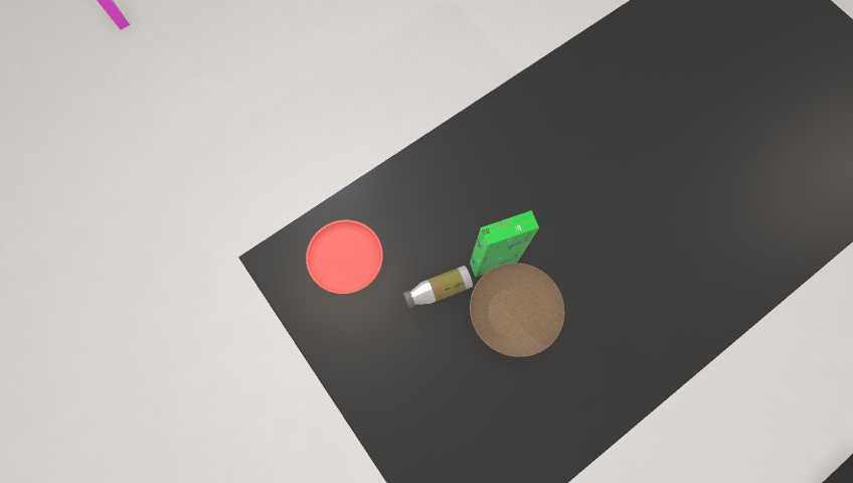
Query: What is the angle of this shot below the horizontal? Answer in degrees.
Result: Approximately 73 degrees.
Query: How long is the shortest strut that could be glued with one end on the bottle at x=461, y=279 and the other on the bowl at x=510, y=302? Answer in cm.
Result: Approximately 1.0 centimetres.
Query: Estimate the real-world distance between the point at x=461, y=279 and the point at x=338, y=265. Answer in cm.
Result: Approximately 24.3 centimetres.
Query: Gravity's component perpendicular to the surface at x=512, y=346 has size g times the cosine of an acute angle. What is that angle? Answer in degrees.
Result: Approximately 42 degrees.
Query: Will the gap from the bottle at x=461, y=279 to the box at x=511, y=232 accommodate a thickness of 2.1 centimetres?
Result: Nope.
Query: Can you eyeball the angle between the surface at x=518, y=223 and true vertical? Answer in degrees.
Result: Approximately 90 degrees.
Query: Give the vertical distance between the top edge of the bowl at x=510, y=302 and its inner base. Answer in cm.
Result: Approximately 4.4 centimetres.
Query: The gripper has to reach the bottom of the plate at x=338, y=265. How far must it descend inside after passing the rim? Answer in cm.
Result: Approximately 0.8 centimetres.
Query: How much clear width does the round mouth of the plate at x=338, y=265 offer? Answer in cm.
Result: Approximately 14.1 centimetres.
